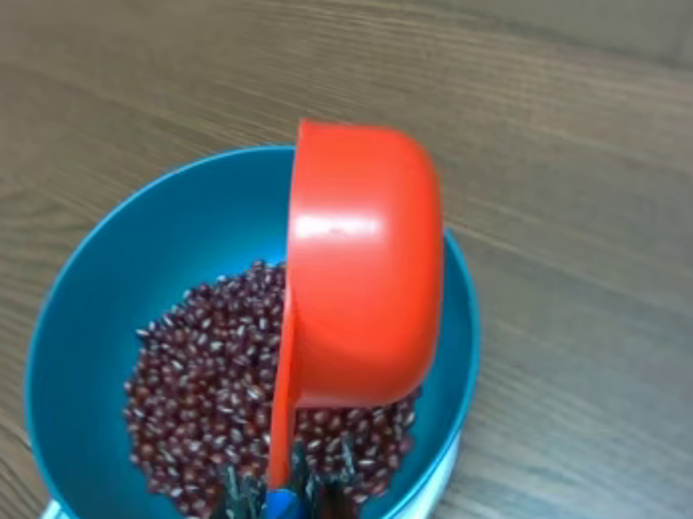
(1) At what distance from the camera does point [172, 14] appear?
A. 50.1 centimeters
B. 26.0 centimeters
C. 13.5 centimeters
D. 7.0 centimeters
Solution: A
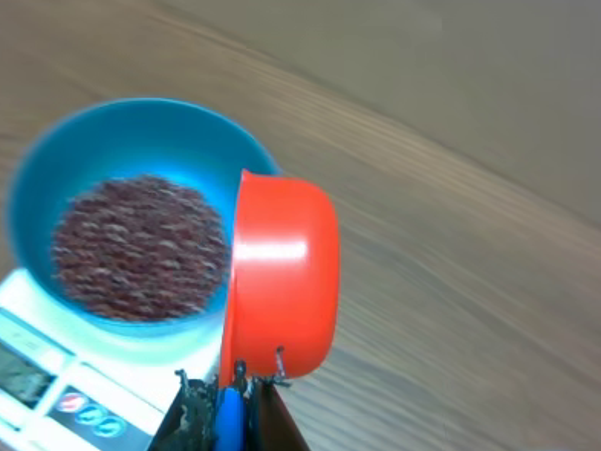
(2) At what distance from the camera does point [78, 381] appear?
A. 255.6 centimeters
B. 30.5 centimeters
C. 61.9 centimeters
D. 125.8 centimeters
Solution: B
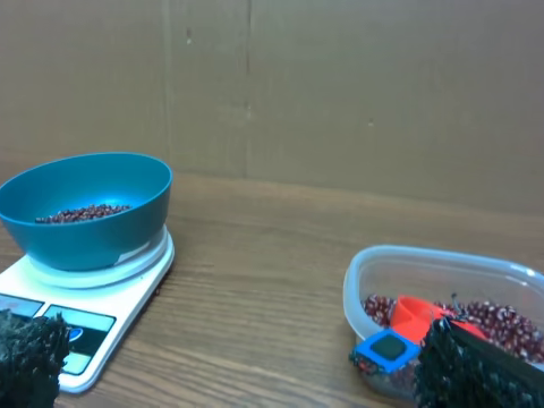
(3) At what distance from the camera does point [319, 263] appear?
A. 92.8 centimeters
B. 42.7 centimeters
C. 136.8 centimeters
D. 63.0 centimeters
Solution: B
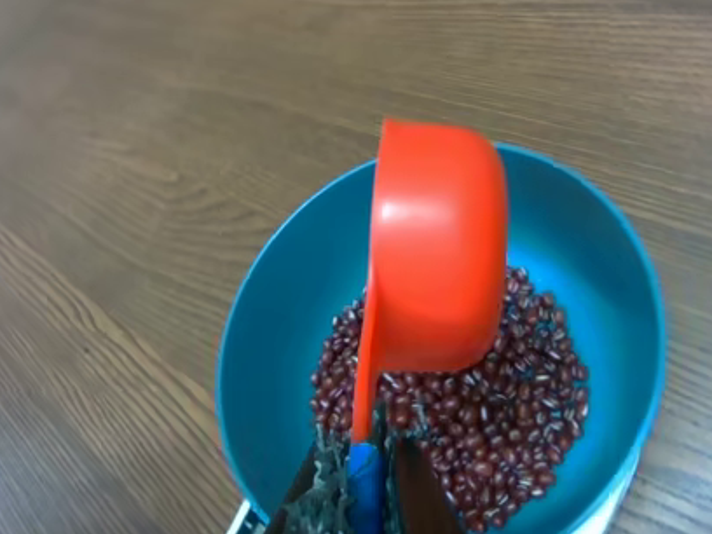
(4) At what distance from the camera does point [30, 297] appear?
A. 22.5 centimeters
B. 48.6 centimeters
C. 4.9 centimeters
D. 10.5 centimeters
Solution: B
